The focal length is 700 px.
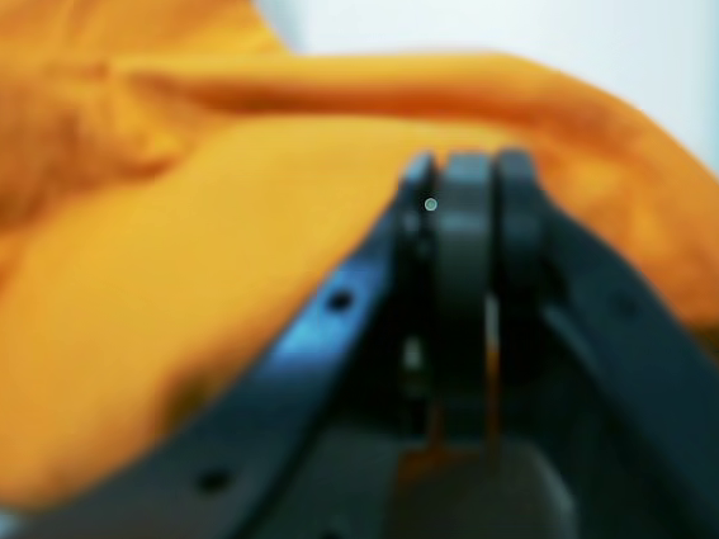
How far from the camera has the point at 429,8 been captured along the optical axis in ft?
0.885

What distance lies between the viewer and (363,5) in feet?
0.932

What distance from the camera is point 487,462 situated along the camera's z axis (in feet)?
0.640

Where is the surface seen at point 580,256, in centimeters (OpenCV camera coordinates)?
(2.9, -0.2, 8.7)

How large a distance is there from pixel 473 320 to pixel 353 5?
0.227 m

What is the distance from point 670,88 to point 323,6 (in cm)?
14.9

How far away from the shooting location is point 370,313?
83mm

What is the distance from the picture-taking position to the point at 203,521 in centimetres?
5.8

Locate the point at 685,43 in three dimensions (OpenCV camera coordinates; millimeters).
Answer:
(111, -77, 218)

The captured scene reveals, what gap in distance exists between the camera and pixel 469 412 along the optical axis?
97 mm

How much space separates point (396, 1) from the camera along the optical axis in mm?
278

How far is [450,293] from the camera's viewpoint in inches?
3.61

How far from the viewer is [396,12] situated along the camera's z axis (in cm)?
27.6

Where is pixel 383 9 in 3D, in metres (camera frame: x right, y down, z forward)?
(0.011, -0.105, 0.280)
